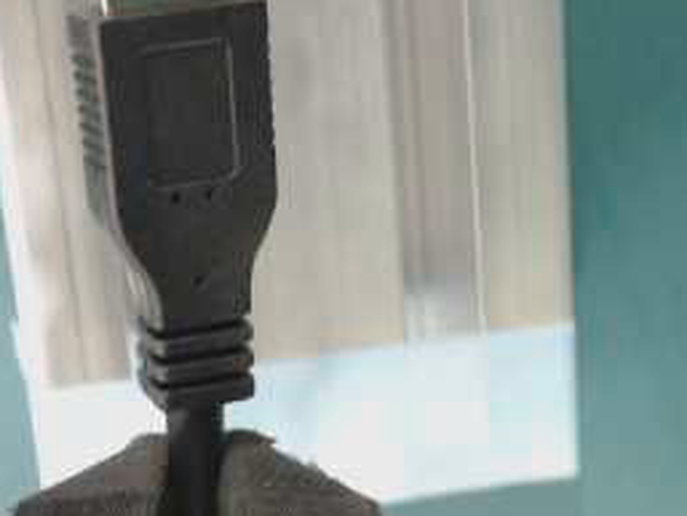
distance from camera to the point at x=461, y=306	0.191 m
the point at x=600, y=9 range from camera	0.211 m
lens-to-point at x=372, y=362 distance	0.191 m
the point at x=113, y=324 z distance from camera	0.182 m
